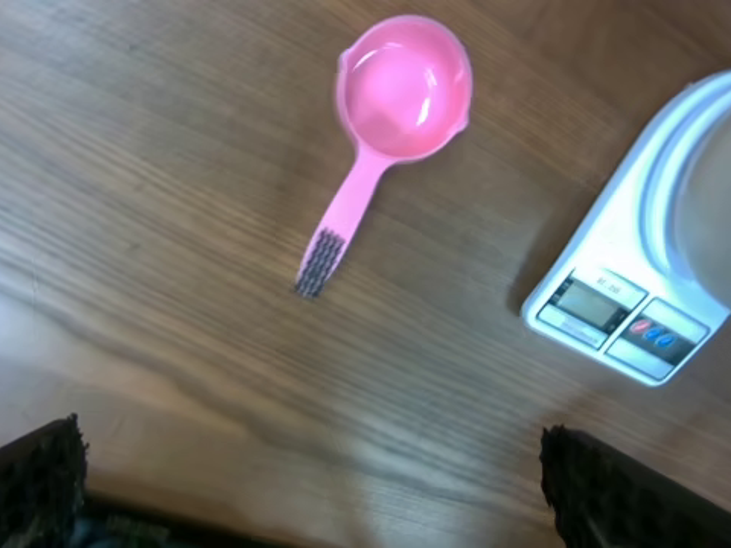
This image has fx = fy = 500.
Please identify which of point [538, 326] and point [707, 212] is nearest the camera.
A: point [707, 212] B: point [538, 326]
Answer:
A
Work out how far point [26, 258] is from the camera's viewpoint.
A: 17.9 cm B: 27.6 cm C: 42.5 cm
Answer:
B
Need depth of point [436, 40] from the camera.
A: 51.8 cm B: 13.7 cm C: 26.7 cm D: 100.7 cm
Answer:
C
